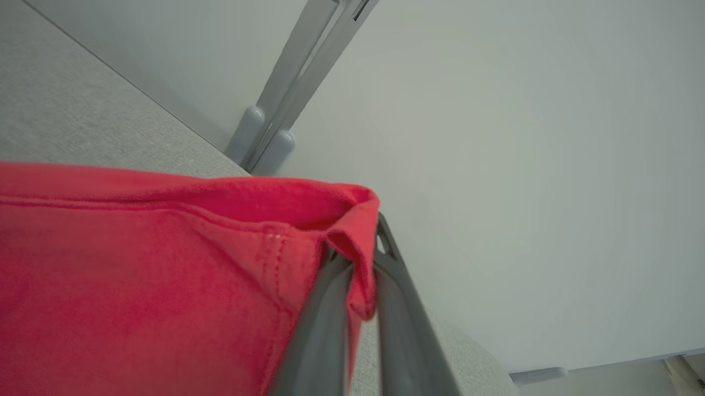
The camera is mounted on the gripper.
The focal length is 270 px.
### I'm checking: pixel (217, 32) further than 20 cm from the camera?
yep

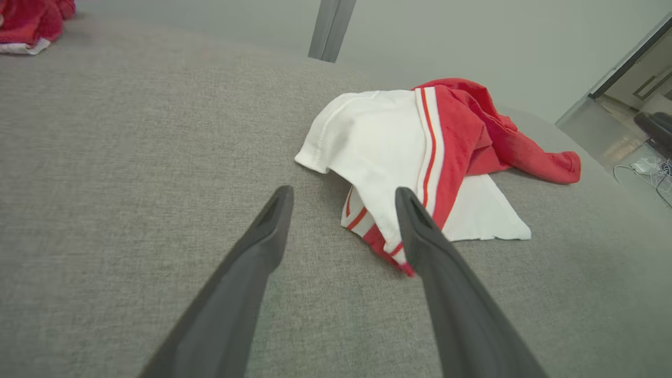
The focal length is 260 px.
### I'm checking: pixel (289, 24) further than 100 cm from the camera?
nope

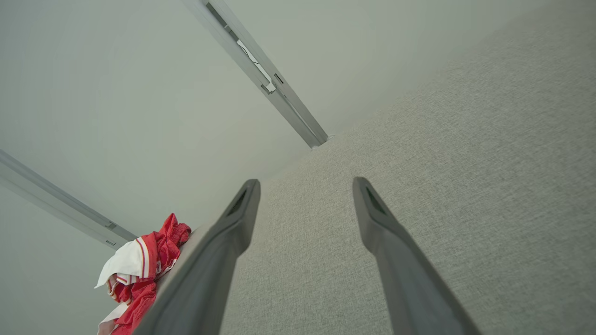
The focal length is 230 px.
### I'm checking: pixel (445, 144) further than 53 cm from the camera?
nope

